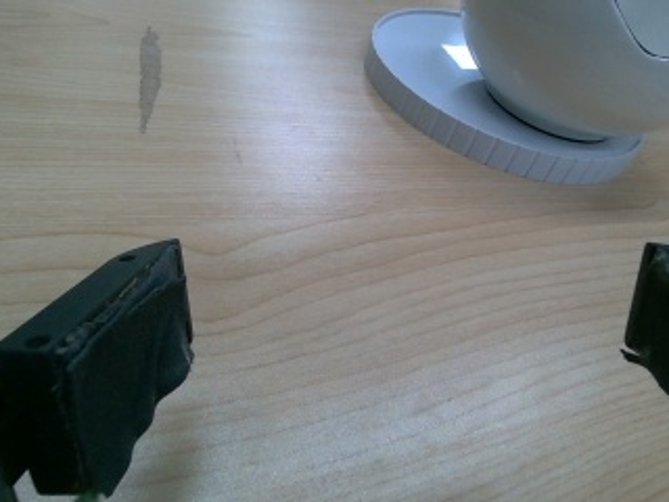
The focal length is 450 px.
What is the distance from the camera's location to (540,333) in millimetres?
147

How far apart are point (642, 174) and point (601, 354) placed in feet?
0.484

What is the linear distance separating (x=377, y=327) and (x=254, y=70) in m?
0.157

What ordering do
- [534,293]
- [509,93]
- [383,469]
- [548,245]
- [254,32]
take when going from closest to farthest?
[383,469] → [534,293] → [548,245] → [509,93] → [254,32]

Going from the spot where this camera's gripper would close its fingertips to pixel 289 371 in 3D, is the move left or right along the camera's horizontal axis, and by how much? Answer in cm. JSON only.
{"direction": "left", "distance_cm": 2.9}

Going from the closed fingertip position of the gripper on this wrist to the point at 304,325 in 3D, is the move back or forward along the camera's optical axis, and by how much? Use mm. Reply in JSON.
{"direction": "forward", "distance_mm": 20}

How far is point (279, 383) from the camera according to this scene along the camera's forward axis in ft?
0.387

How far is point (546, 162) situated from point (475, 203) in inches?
1.94

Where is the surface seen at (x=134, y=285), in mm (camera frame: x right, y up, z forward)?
(-31, -5, 72)

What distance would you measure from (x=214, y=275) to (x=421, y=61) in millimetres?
177

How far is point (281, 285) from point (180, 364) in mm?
58

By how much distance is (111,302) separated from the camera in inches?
2.65

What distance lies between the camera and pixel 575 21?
0.164 m

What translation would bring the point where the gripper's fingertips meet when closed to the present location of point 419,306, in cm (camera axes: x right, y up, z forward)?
(1.0, -1.1, 3.3)

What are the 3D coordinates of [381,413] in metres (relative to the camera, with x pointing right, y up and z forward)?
(0.012, -0.042, 0.117)

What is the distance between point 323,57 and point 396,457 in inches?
8.57

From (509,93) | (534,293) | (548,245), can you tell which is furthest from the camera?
(509,93)

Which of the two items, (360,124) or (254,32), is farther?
(254,32)

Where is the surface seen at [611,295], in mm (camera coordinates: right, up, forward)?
(106, -17, 167)

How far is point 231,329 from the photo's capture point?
12.6cm

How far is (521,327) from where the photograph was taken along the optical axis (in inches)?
5.79

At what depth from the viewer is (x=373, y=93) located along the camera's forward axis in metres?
0.240

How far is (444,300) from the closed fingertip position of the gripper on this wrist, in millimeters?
43

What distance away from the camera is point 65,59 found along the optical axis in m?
0.202

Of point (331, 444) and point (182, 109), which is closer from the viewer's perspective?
point (331, 444)

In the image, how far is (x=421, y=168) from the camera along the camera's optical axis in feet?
0.656

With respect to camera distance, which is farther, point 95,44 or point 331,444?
point 95,44
